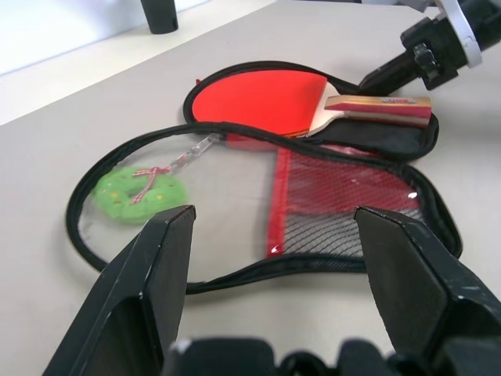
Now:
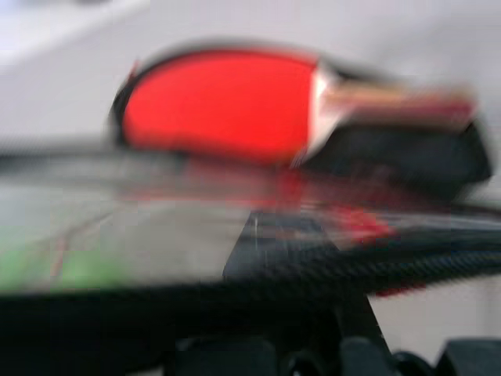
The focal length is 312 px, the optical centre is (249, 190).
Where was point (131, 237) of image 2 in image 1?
[196, 178]
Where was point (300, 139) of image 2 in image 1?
[308, 126]
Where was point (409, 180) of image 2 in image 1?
[378, 150]
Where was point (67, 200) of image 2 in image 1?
[156, 158]
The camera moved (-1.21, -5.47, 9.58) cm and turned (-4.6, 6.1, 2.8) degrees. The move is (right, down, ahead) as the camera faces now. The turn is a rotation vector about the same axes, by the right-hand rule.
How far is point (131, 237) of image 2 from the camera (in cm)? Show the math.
Same point in image 1: (196, 178)
Lens distortion: small
Corrected for the turn = (196, 178) rotated by (4.6, -6.1, -2.8) degrees = (159, 156)
Parallax in y = 156 - 237 = -81 px
Pixels from centre = 156 - 190 = -34 px
Depth = (focal length × move down - pixels from centre × move ahead) / parallax = (312 × (-5.47) - (-34) × 9.58) / (-81) = (-1706.64 - (-325.72)) / (-81) = -1380.92 / (-81) = 17.0 cm
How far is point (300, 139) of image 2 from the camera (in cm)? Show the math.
Same point in image 1: (308, 126)
Lens distortion: small
Corrected for the turn = (308, 126) rotated by (4.6, -6.1, -2.8) degrees = (271, 98)
Parallax in y = 98 - 139 = -41 px
Pixels from centre = 98 - 190 = -92 px
Depth = (focal length × move down - pixels from centre × move ahead) / parallax = (312 × (-5.47) - (-92) × 9.58) / (-41) = (-1706.64 - (-881.36)) / (-41) = -825.28 / (-41) = 20.1 cm
